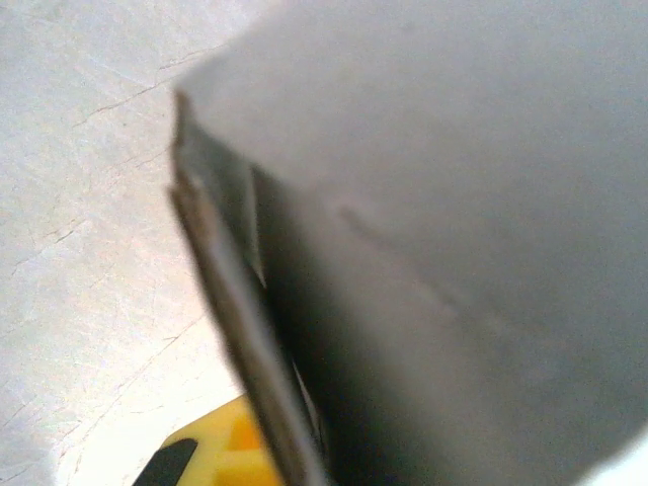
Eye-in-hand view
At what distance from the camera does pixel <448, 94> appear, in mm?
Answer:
approx. 219 millimetres
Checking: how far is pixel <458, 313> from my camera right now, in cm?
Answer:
approx. 16 centimetres
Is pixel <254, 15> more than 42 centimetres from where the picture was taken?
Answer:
no
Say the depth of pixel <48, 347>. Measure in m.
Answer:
approx. 0.19 metres
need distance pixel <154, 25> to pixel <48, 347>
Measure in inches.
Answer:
approx. 7 inches
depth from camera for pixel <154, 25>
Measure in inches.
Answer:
approx. 8 inches
